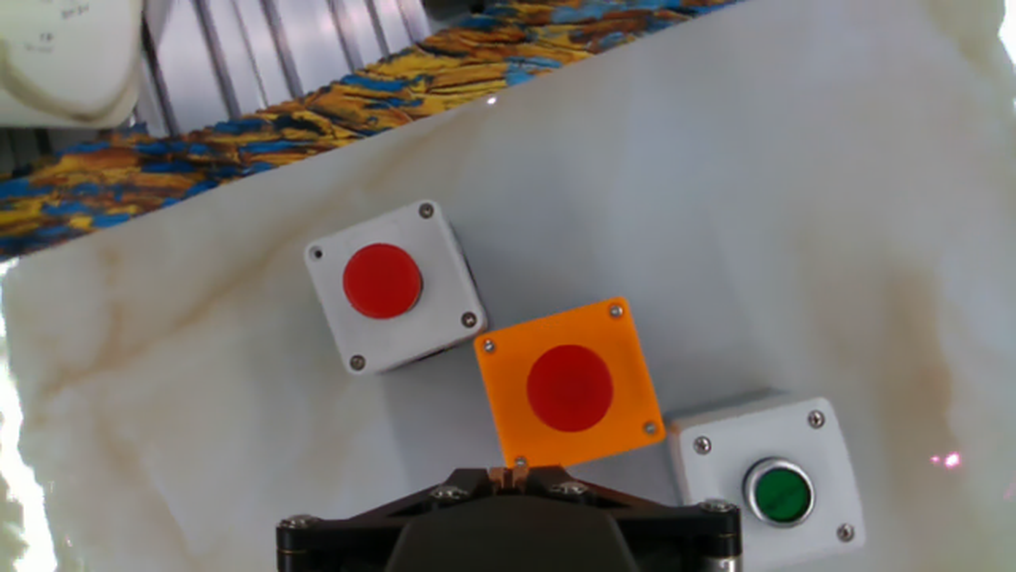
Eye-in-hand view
Between the green button at 785,493 and the orange box at 562,363, the tinier object in reality is the green button.
direction to move the orange box at 562,363 to reach the green button at 785,493, left or right: right
The answer for where the green button at 785,493 is vertically in the image relative to the orange box at 562,363 is down.
